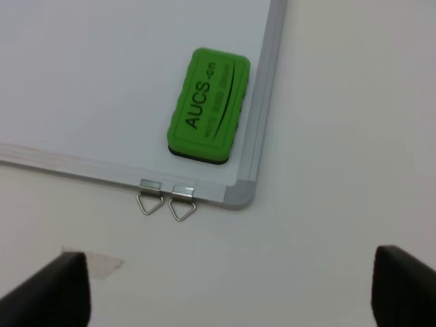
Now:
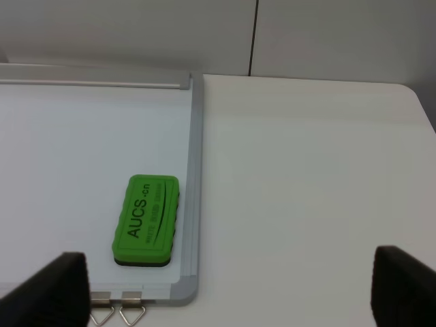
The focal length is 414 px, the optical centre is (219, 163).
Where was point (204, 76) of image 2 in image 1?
out of view
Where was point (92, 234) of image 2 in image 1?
[146, 113]
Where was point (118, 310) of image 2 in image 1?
[167, 202]
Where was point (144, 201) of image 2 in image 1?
[207, 84]
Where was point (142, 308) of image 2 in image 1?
[193, 204]
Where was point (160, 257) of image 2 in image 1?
[218, 155]
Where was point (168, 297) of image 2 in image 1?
[221, 200]
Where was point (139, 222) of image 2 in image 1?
[199, 110]
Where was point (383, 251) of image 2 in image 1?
on the gripper
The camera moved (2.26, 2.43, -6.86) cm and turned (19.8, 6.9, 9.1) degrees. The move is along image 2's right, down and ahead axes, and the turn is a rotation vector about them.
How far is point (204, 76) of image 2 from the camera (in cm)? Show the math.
Match in image 1: out of view, so can't triangulate
Depth ≈ 63.1 cm
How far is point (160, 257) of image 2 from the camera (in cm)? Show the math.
Match in image 1: (218, 155)
Lens distortion: small
With the camera's turn undone = (218, 155) rotated by (-19.8, -6.9, -9.1) degrees = (177, 308)
Disparity in y = 308 − 257 = 51 px
Pixels from centre = 308 − 163 = 145 px
Depth = (focal length × move down − pixels from centre × move ahead) / disparity = (414 × 2.43 − 145 × (-6.86)) / 51 = (1006.02 − (-994.7)) / 51 = 2000.72 / 51 = 39.2 cm
